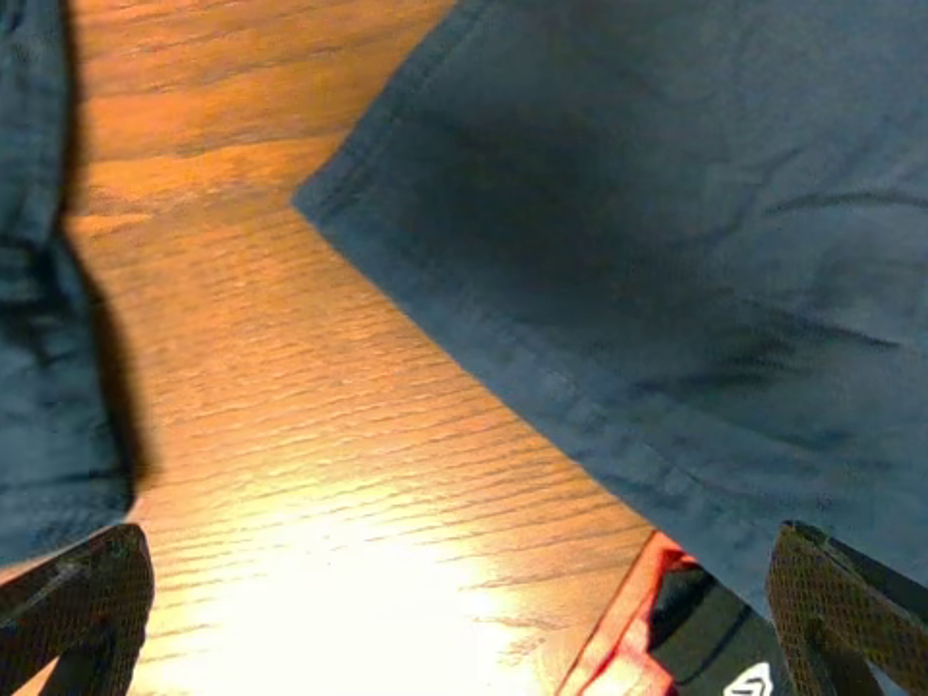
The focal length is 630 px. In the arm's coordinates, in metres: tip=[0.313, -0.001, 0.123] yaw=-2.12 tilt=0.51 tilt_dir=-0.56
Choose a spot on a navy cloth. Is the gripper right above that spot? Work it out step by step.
Navy cloth: pixel (706, 209)
Going straight down, the gripper lands at: (453, 470)
Error right in the image ~ 0.091 m
Error up in the image ~ 0.096 m
Image right, in the arm's axes = (cos(yaw), sin(yaw)) = (cos(-2.12), sin(-2.12)) = (-0.522, -0.853)
Image up, in the arm's axes = (-sin(yaw), cos(yaw)) = (0.853, -0.522)
Move = error right * image right + error up * image up = 0.091 * (-0.522, -0.853) + 0.096 * (0.853, -0.522) = (0.034, -0.128) m
Target = tip + move = (0.313, -0.001) + (0.034, -0.128) = (0.347, -0.129) m
Distance to move = sqrt(0.034**2 + (-0.128)**2) = 0.132 m
Lined up (within 0.02 m)? 0.132 >= 0.02, so no
